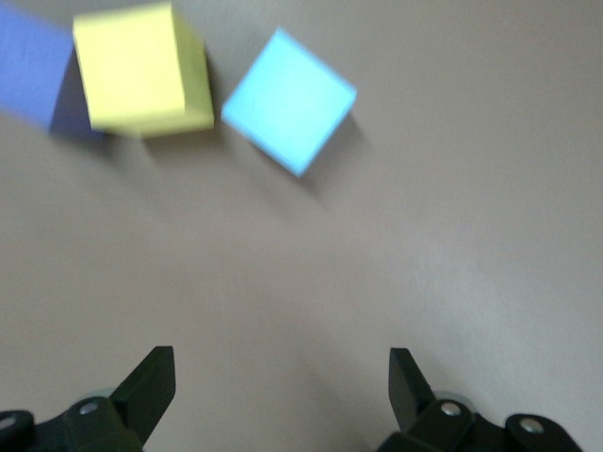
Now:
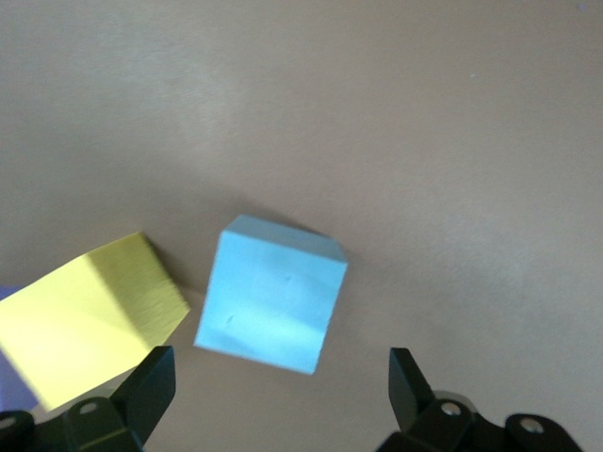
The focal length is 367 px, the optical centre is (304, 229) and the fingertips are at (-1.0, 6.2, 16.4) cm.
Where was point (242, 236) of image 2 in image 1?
[288, 45]
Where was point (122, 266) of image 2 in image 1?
[186, 50]
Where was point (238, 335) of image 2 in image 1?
[255, 118]
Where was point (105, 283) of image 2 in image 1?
[176, 43]
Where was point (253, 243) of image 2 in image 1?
[294, 53]
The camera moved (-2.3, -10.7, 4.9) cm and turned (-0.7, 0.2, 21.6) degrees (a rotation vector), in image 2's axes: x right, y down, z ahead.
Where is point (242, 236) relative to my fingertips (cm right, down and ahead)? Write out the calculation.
In image 1: (288, 45)
Lens distortion: small
With the camera's turn undone = (288, 45) rotated by (0.7, -0.2, -21.6) degrees = (219, 59)
Shift in y = 59 - 236 = -177 px
Pixels from centre = 59 - 229 = -170 px
Depth = (focal length · move down - pixels from centre · move ahead) / shift = (367 · (-10.7) - (-170) · 4.9) / (-177) = (-3926.9 - (-833)) / (-177) = -3093.9 / (-177) = 17.5 cm
Right of the camera = (x - centre x) · depth / focal length = (242 - 304) · 17.5 / 367 = -3.0 cm
Down from the camera = (y - centre y) · depth / focal length = (236 - 229) · 17.5 / 367 = 0.3 cm
From the fingertips = (right, down, depth) - fingertips = (-3.0, 0.3, 17.5) - (-1.0, 6.2, 16.4) = (-2.0, -5.9, 1.1) cm
Is that point where the fingertips would close? no
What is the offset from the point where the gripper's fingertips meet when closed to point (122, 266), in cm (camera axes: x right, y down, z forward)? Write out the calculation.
In image 1: (186, 50)
Lens distortion: small
With the camera's turn undone = (186, 50) rotated by (0.7, -0.2, -21.6) degrees = (125, 101)
Shift in y = 101 - 266 = -165 px
Pixels from centre = 101 - 229 = -128 px
Depth = (focal length · move down - pixels from centre · move ahead) / shift = (367 · (-10.7) - (-128) · 4.9) / (-165) = (-3926.9 - (-627.2)) / (-165) = -3299.7 / (-165) = 20.0 cm
Right of the camera = (x - centre x) · depth / focal length = (122 - 304) · 20.0 / 367 = -9.9 cm
Down from the camera = (y - centre y) · depth / focal length = (266 - 229) · 20.0 / 367 = 2.0 cm
From the fingertips = (right, down, depth) - fingertips = (-9.9, 2.0, 20.0) - (-1.0, 6.2, 16.4) = (-8.9, -4.2, 3.6) cm
Is that point where the fingertips would close? no
